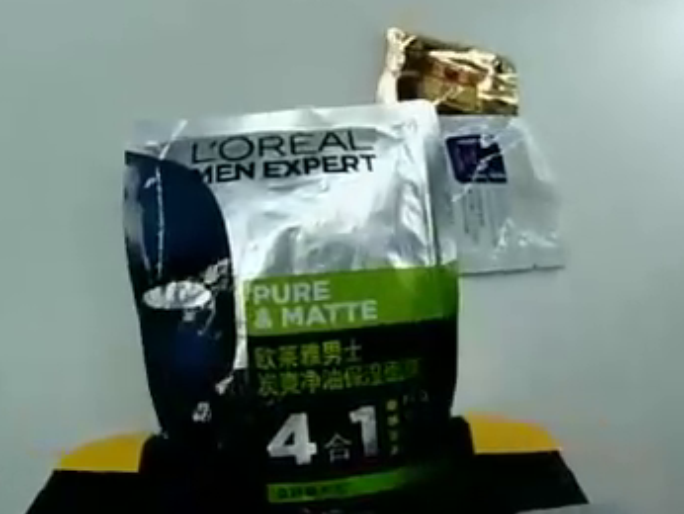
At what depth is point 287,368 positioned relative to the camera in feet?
0.414

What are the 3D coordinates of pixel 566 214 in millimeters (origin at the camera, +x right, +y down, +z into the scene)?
(94, -16, 155)

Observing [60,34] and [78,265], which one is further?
[60,34]

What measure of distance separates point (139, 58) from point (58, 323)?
0.125 metres

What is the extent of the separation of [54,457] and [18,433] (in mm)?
18

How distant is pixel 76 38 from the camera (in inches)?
6.54

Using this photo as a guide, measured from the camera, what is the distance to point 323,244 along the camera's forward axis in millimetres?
140

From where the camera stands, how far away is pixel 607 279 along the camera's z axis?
14.9cm

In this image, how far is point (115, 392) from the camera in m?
0.121

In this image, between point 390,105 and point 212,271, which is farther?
point 390,105

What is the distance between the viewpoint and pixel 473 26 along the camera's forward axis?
184mm

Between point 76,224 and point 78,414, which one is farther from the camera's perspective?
point 76,224

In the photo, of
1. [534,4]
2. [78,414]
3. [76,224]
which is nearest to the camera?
[78,414]

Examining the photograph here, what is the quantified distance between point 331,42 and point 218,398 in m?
0.154

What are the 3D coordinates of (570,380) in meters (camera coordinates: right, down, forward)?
(0.087, 0.047, 0.136)

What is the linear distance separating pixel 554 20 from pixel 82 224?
268 mm

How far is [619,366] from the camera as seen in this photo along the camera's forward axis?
138 mm

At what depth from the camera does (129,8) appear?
0.174 m

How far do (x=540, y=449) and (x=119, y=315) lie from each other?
0.442 feet

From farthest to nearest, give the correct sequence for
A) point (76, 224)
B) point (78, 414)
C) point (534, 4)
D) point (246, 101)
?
1. point (534, 4)
2. point (246, 101)
3. point (76, 224)
4. point (78, 414)

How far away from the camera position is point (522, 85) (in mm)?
174

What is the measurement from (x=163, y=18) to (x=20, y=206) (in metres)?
0.116

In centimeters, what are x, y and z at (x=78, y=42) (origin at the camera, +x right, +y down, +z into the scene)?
(-13.6, -11.2, 16.6)
